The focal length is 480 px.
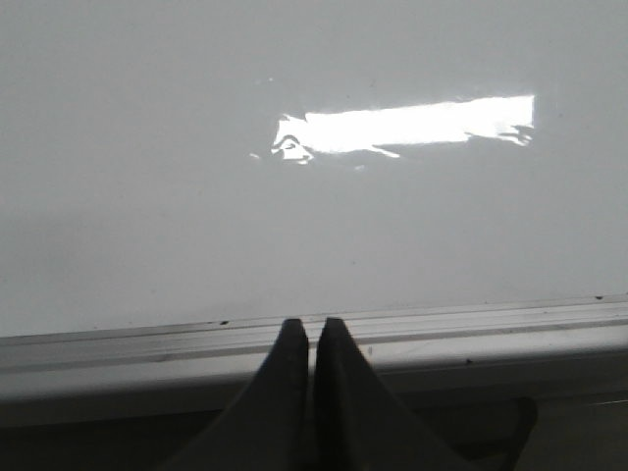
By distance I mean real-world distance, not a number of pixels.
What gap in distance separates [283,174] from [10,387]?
0.366 feet

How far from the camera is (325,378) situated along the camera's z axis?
0.093 metres

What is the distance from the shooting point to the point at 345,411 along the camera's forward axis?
0.075 m

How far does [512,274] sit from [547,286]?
0.013 m

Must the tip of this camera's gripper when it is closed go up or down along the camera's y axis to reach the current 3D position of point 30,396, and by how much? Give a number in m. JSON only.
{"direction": "down", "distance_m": 0.022}

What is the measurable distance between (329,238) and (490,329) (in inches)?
2.57

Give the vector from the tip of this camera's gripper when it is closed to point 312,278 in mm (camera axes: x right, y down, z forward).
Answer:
(0, -11, 58)

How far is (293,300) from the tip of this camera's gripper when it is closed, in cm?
5.6

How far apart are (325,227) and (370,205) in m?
0.020

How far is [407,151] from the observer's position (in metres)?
0.191

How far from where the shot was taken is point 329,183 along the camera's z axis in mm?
184

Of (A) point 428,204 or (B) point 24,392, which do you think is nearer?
(B) point 24,392

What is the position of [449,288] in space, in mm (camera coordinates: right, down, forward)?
(50, 27, 178)

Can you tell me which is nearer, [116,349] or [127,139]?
[116,349]

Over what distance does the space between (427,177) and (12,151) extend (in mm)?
153

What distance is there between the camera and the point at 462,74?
0.203m

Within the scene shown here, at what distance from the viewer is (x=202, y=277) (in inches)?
6.70

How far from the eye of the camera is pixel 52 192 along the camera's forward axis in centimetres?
17.3

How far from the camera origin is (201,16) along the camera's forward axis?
197 millimetres

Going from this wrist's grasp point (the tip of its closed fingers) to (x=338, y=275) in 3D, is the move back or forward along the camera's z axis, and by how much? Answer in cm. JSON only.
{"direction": "forward", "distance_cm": 5.9}

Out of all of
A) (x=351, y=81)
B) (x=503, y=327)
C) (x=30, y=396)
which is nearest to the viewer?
(x=30, y=396)

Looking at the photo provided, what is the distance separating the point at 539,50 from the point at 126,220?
0.182 metres

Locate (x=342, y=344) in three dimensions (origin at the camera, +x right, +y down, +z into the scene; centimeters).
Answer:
(0.6, 2.6, 9.8)

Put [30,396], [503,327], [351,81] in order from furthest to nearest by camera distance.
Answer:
[351,81] → [503,327] → [30,396]

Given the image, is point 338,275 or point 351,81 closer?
point 338,275

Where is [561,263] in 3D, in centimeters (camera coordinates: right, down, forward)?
(9.4, 1.8, 18.5)

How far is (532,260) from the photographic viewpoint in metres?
0.184
